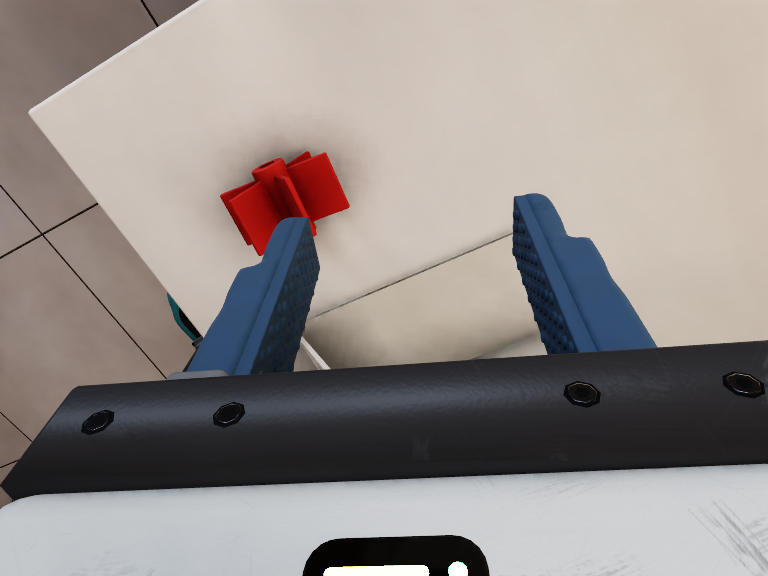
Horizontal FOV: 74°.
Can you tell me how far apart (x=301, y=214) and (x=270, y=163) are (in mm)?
46

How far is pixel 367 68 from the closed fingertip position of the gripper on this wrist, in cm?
17.2

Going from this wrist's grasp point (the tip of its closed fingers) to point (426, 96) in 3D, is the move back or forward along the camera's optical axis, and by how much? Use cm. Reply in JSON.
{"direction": "forward", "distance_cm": 13.7}

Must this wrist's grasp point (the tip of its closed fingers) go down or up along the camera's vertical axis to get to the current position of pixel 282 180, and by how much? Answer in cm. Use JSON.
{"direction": "up", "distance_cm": 4.0}

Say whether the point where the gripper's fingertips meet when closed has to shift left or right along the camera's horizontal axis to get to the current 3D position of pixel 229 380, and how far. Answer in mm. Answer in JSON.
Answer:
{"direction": "left", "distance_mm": 34}

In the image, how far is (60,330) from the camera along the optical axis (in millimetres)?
1375

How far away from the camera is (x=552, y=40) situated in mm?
283

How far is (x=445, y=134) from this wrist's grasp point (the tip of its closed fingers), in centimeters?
16.8

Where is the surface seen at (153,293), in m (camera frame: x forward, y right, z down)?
(1.306, -0.596, 0.014)

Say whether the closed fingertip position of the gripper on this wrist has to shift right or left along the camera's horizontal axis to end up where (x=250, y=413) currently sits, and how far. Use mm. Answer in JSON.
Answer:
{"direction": "left", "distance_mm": 29}

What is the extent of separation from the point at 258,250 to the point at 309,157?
0.073m

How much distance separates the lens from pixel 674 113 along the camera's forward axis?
0.977ft

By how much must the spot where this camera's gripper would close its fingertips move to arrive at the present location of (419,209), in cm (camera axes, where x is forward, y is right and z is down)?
(17.0, 1.4, -3.4)

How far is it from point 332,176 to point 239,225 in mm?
66

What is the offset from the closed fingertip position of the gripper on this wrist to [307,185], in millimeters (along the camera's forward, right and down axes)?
(132, -54, -42)

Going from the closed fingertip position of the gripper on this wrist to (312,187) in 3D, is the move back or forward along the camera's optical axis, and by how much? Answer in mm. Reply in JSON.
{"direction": "forward", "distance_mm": 132}

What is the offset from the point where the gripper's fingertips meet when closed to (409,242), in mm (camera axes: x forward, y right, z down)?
(181, 8, -13)

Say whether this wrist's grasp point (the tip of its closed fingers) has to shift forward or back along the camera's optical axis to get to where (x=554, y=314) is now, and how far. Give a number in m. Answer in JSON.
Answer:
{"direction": "back", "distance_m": 0.053}

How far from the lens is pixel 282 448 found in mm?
68

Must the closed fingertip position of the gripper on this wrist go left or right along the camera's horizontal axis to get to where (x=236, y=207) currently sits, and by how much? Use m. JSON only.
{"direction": "left", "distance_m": 0.089}
